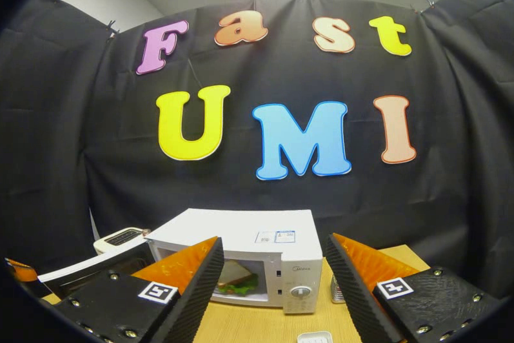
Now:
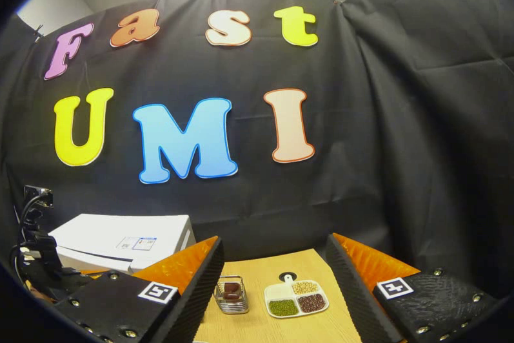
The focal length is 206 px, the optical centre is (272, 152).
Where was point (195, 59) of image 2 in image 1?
[307, 62]
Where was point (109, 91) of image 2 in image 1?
[226, 88]
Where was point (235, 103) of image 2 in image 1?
[349, 107]
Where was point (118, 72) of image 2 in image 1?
[230, 71]
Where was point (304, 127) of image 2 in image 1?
[407, 132]
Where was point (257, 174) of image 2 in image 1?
[366, 173]
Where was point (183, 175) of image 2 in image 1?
[301, 172]
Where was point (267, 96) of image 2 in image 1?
[376, 102]
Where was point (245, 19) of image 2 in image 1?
[345, 27]
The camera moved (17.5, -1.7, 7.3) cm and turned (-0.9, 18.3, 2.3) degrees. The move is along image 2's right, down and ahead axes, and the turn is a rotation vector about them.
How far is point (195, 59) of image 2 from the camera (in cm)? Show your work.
Match in image 1: (307, 62)
Lens distortion: too large to triangulate
Depth ≈ 64.9 cm
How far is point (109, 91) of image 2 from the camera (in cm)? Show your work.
Match in image 1: (226, 88)
Lens distortion: too large to triangulate
Depth ≈ 53.8 cm
